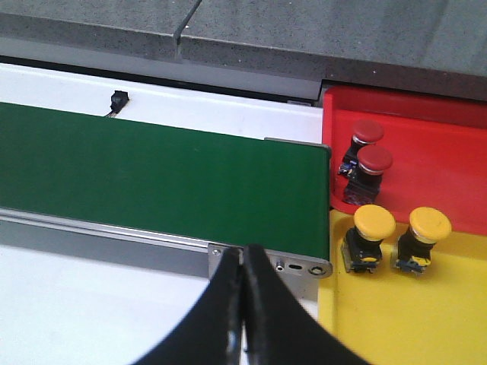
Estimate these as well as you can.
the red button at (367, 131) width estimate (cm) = 3.4
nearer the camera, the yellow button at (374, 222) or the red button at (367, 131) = yellow button
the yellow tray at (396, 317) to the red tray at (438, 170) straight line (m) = 0.232
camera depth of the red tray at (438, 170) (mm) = 509
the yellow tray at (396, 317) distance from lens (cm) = 36.7
